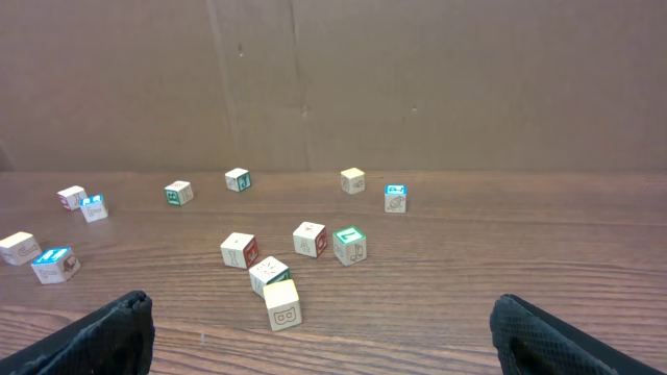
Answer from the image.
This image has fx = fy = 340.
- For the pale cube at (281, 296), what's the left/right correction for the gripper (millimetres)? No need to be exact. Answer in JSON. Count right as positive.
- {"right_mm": -46}
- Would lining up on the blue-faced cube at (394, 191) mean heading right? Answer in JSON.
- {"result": true}
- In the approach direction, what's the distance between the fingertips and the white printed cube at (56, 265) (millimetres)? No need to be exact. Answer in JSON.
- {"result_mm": 243}
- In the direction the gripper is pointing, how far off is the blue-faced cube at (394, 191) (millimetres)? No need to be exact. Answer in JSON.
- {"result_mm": 364}
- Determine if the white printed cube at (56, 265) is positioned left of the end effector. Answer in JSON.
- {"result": true}
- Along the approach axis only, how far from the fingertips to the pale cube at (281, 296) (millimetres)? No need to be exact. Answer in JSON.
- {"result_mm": 170}
